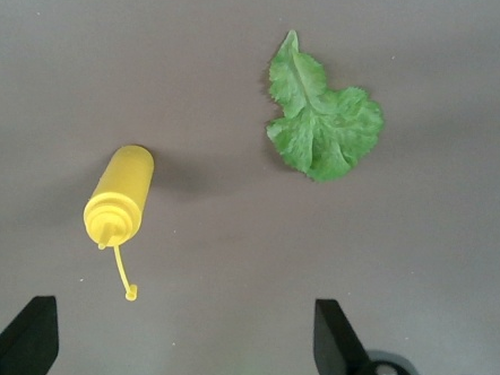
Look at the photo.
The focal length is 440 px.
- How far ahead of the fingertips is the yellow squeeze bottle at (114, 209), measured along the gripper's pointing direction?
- 18.9 cm
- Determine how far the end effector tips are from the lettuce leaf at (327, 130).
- 35.4 cm
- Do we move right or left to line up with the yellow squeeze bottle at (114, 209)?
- left
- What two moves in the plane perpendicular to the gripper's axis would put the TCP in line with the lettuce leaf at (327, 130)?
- 13.4 cm to the right; 4.4 cm up
